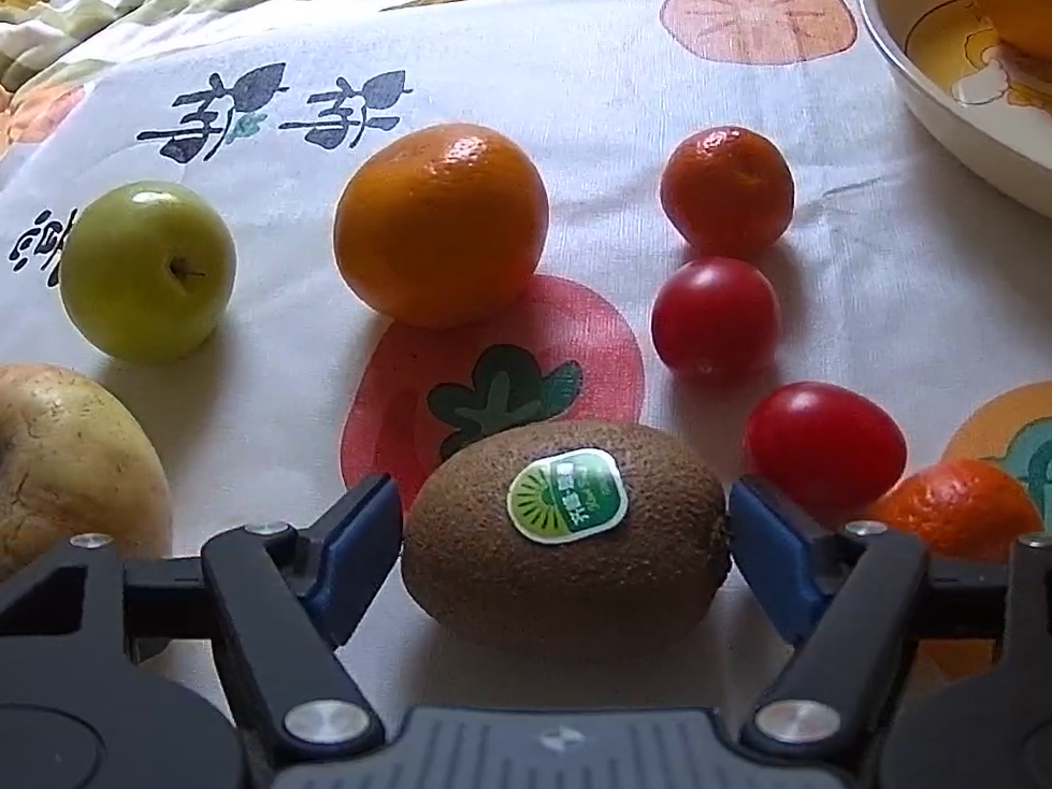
Put a dot at the midpoint of the kiwi and the apple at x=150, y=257: is the apple to the dot's right or left?
Answer: Left.
If a crop box centered on the kiwi were slid until it was centered on the apple, would it slide left or right?
Answer: Left.
If a function returns true when its first argument is nearer the camera, does `check(the kiwi, the apple)` return true?
Answer: Yes.
If y coordinates were measured upward from the bottom edge of the photo, which of the kiwi or the apple would have the smaller y?
Answer: The kiwi.
In a Cartesian frame with y pointing up over the image, would subtracting the y of the apple from the y of the kiwi give a negative or positive number?
Answer: Negative.
